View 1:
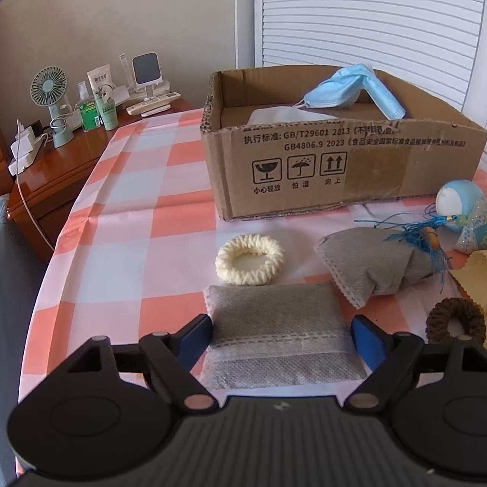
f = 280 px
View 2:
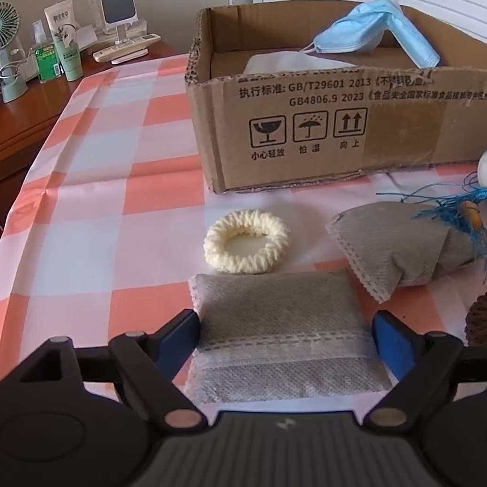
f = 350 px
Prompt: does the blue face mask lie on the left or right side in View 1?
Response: Right.

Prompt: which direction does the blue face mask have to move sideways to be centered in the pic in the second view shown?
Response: Left.

